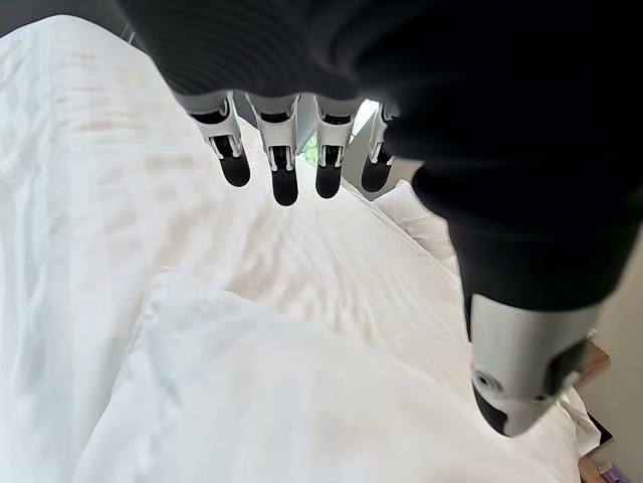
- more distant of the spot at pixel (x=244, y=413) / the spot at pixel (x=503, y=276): The spot at pixel (x=244, y=413).
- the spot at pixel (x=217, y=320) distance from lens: 23cm.
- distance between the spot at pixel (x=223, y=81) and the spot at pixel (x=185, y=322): 17cm.
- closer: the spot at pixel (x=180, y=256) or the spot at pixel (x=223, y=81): The spot at pixel (x=223, y=81).
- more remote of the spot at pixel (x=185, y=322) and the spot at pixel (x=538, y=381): The spot at pixel (x=185, y=322).
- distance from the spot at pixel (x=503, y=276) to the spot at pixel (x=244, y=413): 18cm.
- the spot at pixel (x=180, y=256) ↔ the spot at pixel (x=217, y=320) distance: 7cm.
